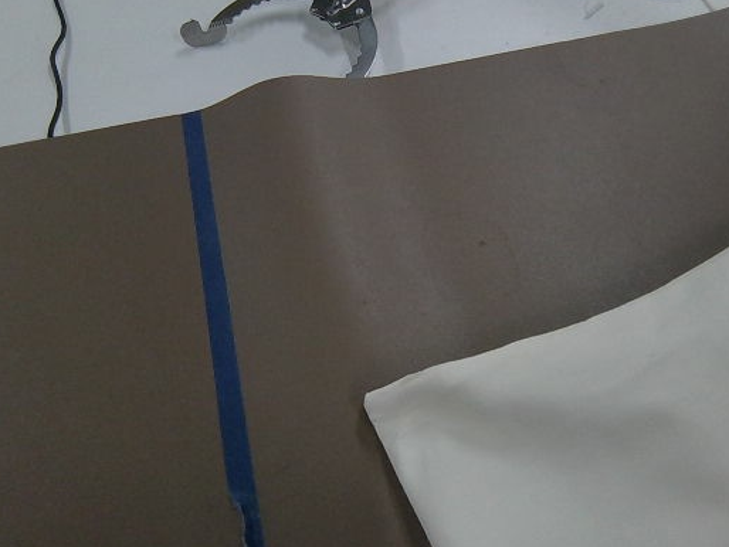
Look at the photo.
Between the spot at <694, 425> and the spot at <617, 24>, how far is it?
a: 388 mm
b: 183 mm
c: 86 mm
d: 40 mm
a
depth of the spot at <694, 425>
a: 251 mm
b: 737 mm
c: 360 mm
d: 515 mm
a
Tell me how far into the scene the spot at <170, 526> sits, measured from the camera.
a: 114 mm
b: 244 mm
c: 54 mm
b
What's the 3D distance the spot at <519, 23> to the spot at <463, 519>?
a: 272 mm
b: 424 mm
b
